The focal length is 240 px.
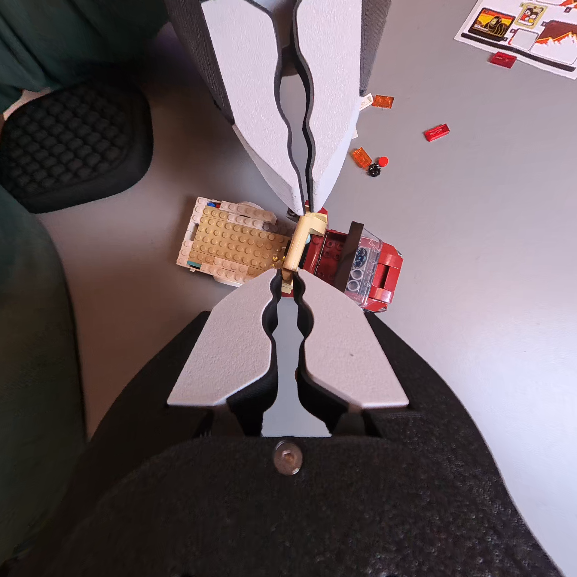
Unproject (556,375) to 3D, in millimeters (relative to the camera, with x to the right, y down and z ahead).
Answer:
(190, 62, 172)

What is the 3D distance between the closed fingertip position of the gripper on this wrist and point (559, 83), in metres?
0.265

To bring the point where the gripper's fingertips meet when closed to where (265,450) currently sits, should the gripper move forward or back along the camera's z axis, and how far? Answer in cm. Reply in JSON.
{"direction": "back", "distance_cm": 9.4}

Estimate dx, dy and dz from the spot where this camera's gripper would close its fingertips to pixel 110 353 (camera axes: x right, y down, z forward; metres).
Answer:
(-0.177, 0.073, 0.096)

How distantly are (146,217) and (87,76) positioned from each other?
163 mm

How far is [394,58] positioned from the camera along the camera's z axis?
216mm

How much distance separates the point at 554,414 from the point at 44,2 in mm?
492

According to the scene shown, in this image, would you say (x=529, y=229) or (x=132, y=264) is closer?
(x=529, y=229)

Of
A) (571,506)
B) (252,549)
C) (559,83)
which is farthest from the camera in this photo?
(559,83)

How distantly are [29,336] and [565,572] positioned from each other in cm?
44.2

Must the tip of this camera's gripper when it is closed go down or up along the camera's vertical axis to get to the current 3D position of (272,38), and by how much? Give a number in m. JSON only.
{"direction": "up", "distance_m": 0.096}

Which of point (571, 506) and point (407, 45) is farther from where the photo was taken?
point (407, 45)

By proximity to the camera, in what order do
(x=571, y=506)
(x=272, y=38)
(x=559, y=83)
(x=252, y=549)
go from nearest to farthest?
(x=252, y=549), (x=272, y=38), (x=571, y=506), (x=559, y=83)

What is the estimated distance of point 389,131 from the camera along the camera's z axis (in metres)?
0.211

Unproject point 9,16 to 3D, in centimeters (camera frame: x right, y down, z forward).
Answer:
(-22.6, -22.0, 19.6)

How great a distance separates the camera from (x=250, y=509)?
1.69 inches

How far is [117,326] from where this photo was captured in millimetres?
242

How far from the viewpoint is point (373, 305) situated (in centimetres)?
16.9

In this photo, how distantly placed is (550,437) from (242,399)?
0.765 feet

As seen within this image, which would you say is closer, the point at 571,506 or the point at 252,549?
the point at 252,549

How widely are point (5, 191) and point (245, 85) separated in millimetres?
312

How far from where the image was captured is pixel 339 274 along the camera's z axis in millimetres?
152

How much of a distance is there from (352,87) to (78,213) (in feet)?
0.990

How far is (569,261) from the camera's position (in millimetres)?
177

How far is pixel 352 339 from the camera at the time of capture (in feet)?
0.273

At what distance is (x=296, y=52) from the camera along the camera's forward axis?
10.4cm

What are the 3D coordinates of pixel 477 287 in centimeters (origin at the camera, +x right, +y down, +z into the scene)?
(14.6, -0.1, 18.7)
